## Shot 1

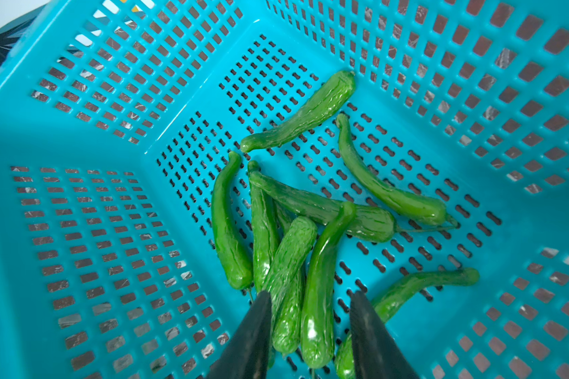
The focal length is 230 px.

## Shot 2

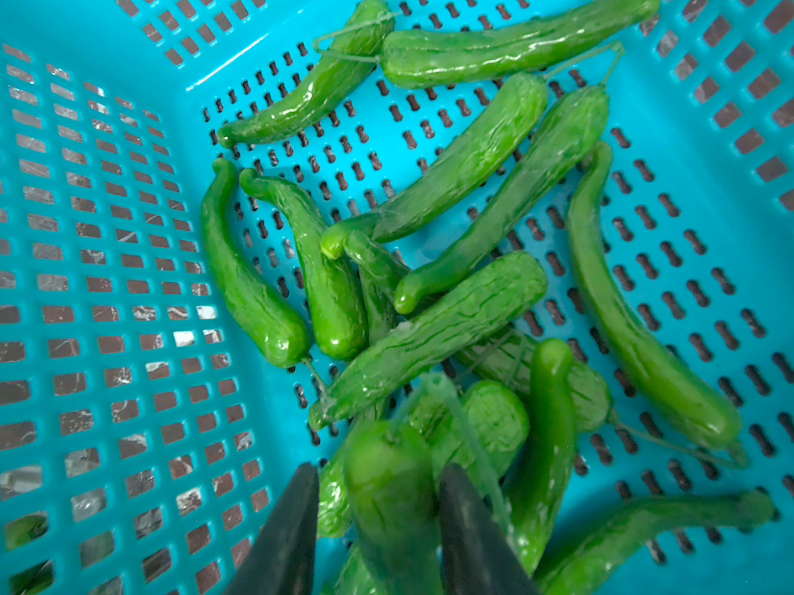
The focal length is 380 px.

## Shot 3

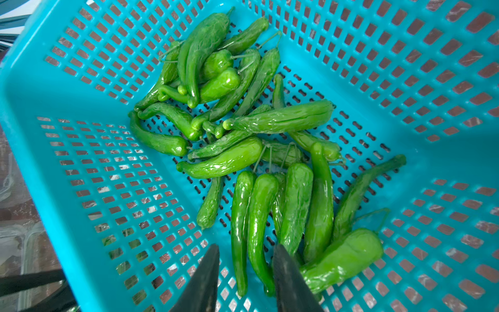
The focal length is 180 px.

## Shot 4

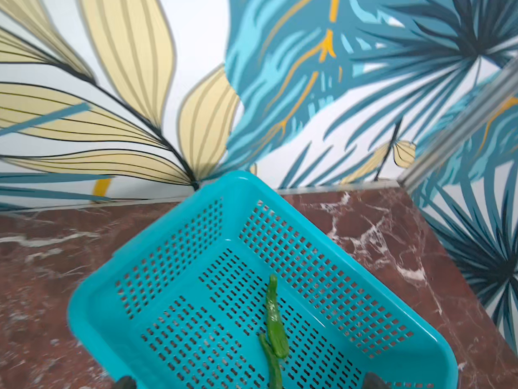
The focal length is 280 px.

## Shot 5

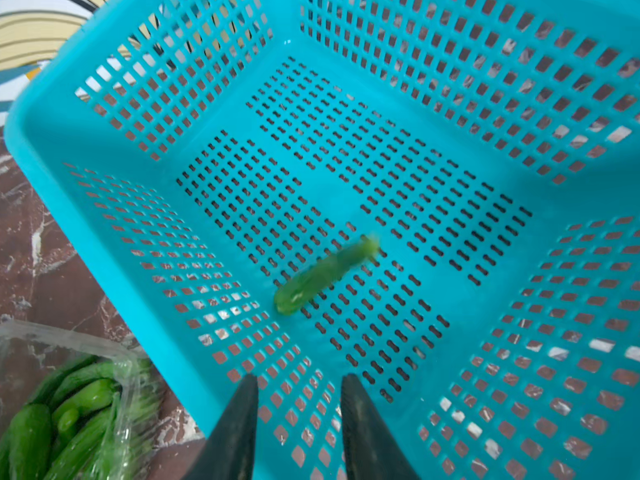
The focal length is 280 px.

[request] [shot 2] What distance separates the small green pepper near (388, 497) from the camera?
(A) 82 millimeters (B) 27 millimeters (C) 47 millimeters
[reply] (A)
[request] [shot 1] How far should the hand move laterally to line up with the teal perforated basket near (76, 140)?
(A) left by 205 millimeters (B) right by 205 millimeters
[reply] (A)
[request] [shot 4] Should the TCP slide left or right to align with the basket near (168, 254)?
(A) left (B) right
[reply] (A)
